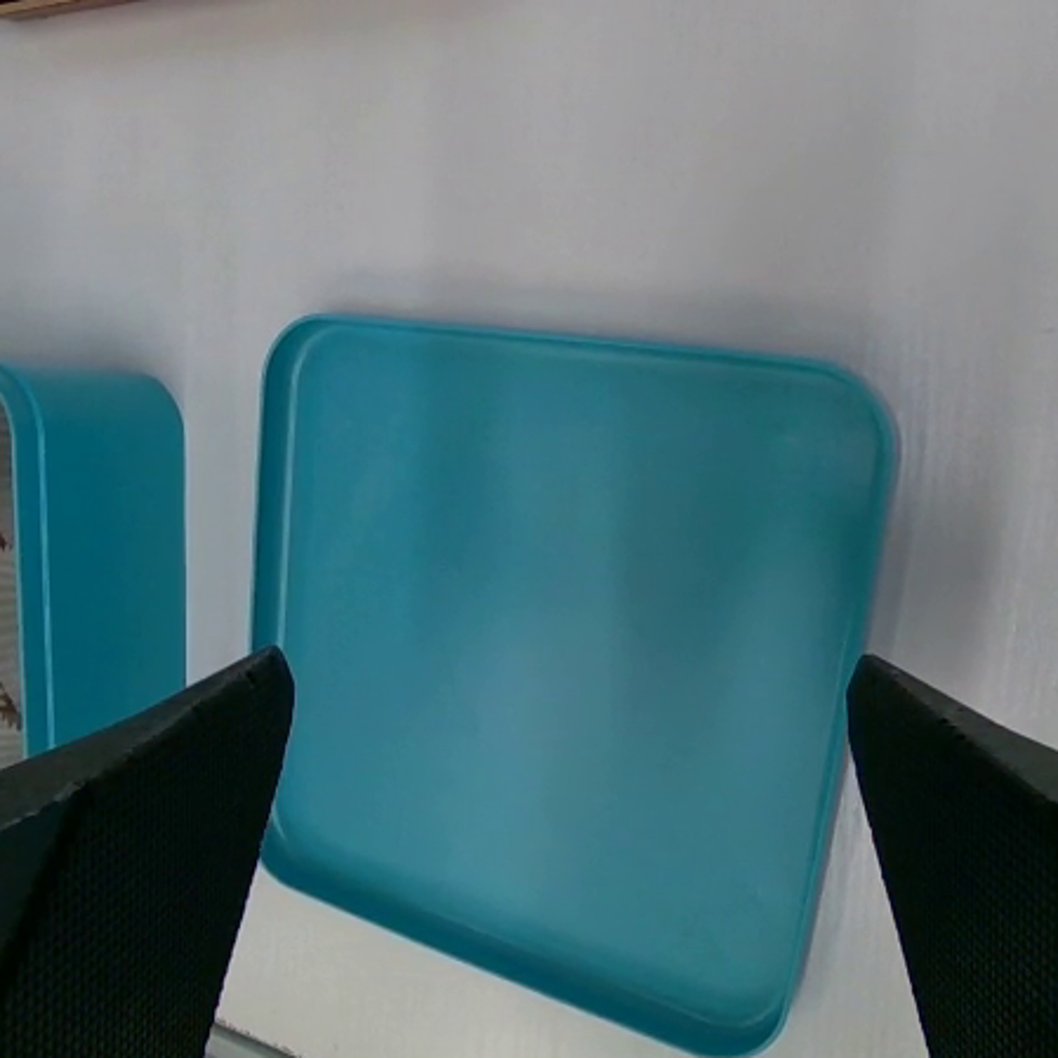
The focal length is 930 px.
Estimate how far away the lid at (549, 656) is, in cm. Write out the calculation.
True span ≈ 18.7 cm
Edge pixels: (510, 975), (589, 342)
Span in the image = √((589 − 510)² + (975 − 342)²) = 638 px
Distance from the camera = focal length × true span ÷ span in the image = 930 × 18.7 ÷ 638 = 27.3 cm
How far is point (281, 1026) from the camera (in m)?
0.327
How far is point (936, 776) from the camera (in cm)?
11.4
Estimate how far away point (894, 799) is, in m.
0.128
